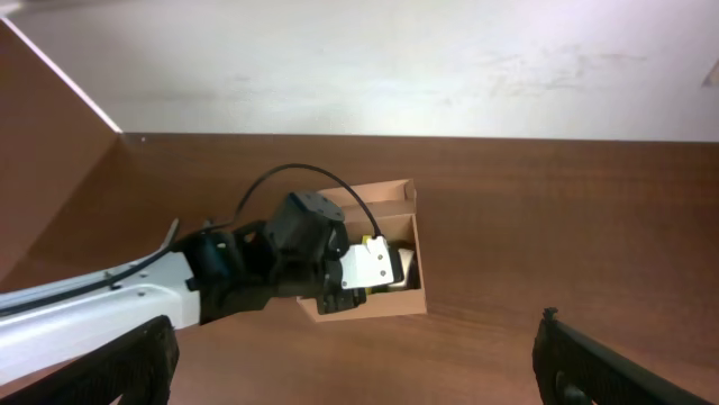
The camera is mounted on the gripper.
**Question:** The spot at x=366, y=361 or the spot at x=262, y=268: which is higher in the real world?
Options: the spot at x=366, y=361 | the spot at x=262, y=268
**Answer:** the spot at x=262, y=268

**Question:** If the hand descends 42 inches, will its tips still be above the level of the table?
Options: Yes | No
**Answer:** No

